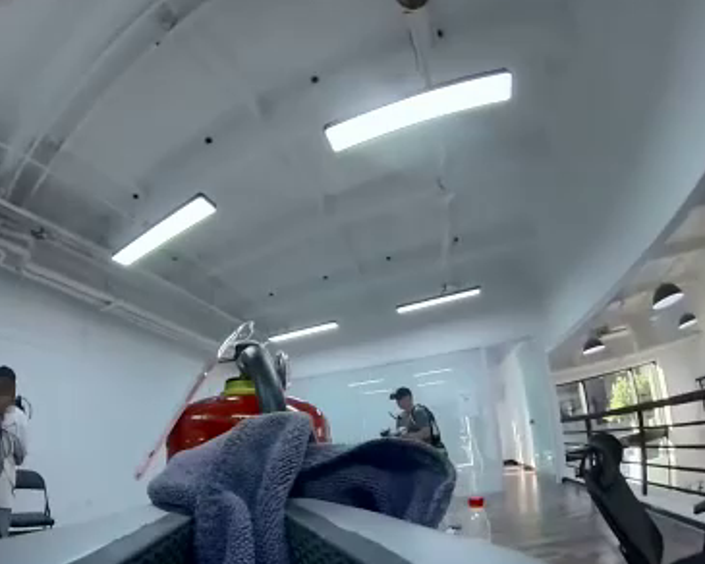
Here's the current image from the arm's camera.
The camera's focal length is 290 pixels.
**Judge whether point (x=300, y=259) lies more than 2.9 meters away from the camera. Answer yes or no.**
yes

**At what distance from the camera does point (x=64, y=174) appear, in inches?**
About 81 inches from the camera.

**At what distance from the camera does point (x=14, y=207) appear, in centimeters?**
About 146 centimeters from the camera.

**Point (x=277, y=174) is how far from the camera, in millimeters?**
3174 millimeters or so.

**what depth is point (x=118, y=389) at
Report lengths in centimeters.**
The depth is 280 centimeters.

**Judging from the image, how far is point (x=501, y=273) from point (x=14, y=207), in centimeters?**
Around 686 centimeters, point to point.

